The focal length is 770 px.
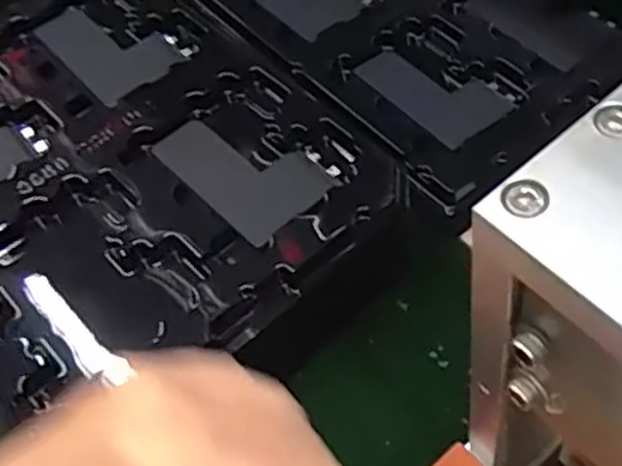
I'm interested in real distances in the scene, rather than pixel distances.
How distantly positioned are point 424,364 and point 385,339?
36 millimetres

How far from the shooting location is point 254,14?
538 millimetres

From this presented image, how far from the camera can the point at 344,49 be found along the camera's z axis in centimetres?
50.7

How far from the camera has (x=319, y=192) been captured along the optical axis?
0.40 meters

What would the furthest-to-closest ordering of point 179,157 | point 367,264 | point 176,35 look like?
1. point 176,35
2. point 179,157
3. point 367,264

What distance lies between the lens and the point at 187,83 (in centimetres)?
45.0

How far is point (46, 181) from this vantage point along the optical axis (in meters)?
0.42

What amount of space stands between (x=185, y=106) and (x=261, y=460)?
28.4cm

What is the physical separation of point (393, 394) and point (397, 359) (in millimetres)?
21

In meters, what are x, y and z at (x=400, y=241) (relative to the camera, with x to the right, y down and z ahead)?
(0.047, 0.004, 0.397)

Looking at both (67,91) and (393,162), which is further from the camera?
(67,91)

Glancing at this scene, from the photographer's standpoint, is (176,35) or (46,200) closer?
(46,200)

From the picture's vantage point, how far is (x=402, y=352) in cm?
43.2

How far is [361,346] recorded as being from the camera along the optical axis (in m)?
0.42

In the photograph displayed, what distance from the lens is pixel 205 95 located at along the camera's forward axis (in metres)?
0.45

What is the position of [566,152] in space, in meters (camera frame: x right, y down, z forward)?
(0.055, -0.017, 0.160)

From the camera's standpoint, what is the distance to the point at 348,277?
390mm

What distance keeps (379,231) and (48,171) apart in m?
0.18

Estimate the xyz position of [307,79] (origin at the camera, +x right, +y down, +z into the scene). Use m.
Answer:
(-0.001, -0.097, 0.492)

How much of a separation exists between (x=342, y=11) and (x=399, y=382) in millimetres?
262

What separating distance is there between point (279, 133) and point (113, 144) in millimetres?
89

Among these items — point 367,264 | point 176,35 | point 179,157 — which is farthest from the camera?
point 176,35
